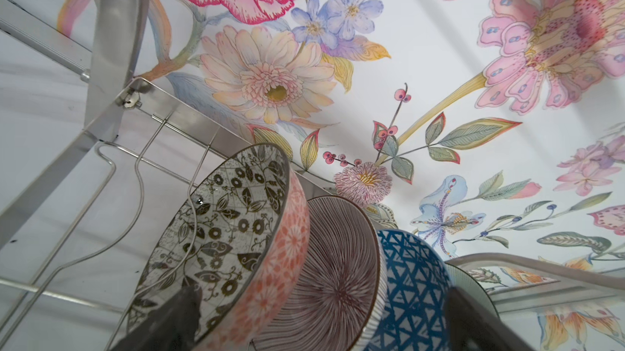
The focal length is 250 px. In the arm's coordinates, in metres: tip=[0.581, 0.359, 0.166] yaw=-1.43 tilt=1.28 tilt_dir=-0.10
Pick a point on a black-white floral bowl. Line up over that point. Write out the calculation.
Black-white floral bowl: pixel (218, 232)
Where the gripper would land: (273, 316)
Error right in the picture ≈ -0.011 m
Error up in the picture ≈ 0.062 m
Picture right, in the arm's axes = (cos(yaw), sin(yaw)) = (cos(-1.43), sin(-1.43)) = (0.140, -0.990)
Picture up, in the arm's axes = (-sin(yaw), cos(yaw)) = (0.990, 0.140)
Move = error right × picture right + error up × picture up = -0.011 × (0.140, -0.990) + 0.062 × (0.990, 0.140) = (0.060, 0.020) m
Goal = tip + move = (0.581, 0.359) + (0.060, 0.020) = (0.641, 0.379) m
Length of the move = √(0.060² + 0.020²) = 0.063 m
Lined up to begin with (within 0.02 m)? 0.063 ≥ 0.02, so no
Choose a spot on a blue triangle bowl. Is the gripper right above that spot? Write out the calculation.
Blue triangle bowl: pixel (410, 315)
Where the gripper would land: (273, 316)
Error right in the picture ≈ 0.162 m
Error up in the picture ≈ 0.025 m
Picture right, in the arm's axes = (cos(yaw), sin(yaw)) = (cos(-1.43), sin(-1.43)) = (0.140, -0.990)
Picture up, in the arm's axes = (-sin(yaw), cos(yaw)) = (0.990, 0.140)
Move = error right × picture right + error up × picture up = 0.162 × (0.140, -0.990) + 0.025 × (0.990, 0.140) = (0.047, -0.157) m
Goal = tip + move = (0.581, 0.359) + (0.047, -0.157) = (0.628, 0.202) m
Length of the move = √(0.047² + (-0.157)²) = 0.164 m
Lined up (within 0.02 m)? 0.164 ≥ 0.02, so no
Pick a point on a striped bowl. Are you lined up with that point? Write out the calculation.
Striped bowl: pixel (331, 287)
Where the gripper would land: (273, 316)
Error right in the picture ≈ 0.081 m
Error up in the picture ≈ 0.037 m
Picture right, in the arm's axes = (cos(yaw), sin(yaw)) = (cos(-1.43), sin(-1.43)) = (0.140, -0.990)
Picture up, in the arm's axes = (-sin(yaw), cos(yaw)) = (0.990, 0.140)
Move = error right × picture right + error up × picture up = 0.081 × (0.140, -0.990) + 0.037 × (0.990, 0.140) = (0.048, -0.075) m
Goal = tip + move = (0.581, 0.359) + (0.048, -0.075) = (0.629, 0.284) m
Length of the move = √(0.048² + (-0.075)²) = 0.089 m
Lined up (within 0.02 m)? 0.089 ≥ 0.02, so no
